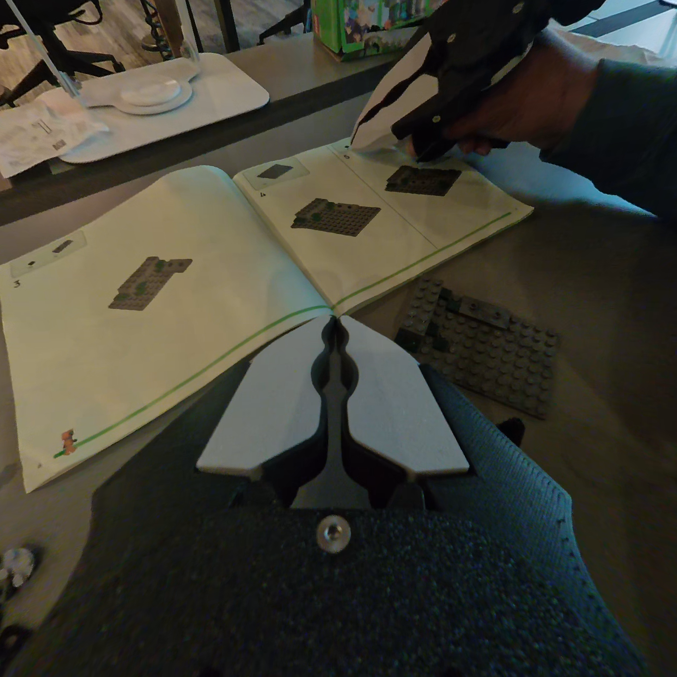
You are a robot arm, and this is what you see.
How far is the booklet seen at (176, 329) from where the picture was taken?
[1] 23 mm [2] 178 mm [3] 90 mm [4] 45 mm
[2] 178 mm
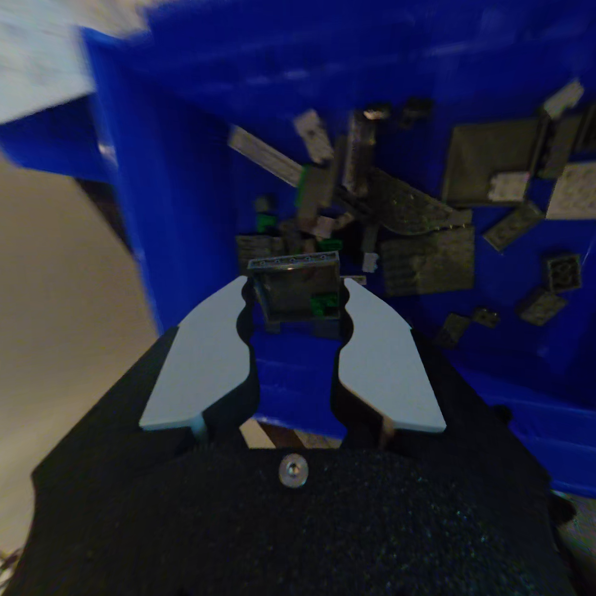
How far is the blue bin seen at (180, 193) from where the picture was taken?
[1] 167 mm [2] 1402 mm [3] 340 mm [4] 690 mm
[1] 167 mm
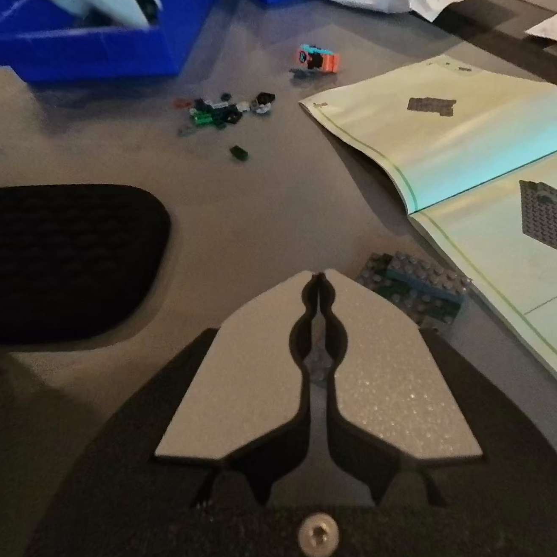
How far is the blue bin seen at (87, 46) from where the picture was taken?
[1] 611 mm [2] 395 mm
[2] 395 mm
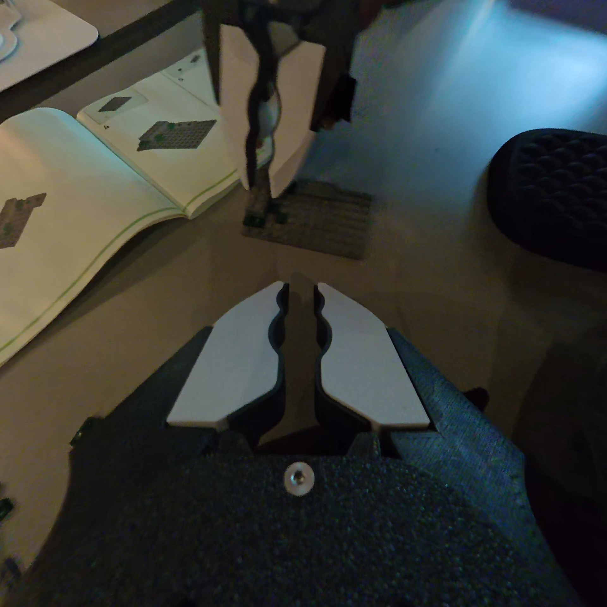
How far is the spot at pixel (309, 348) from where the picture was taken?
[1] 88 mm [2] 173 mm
[2] 173 mm
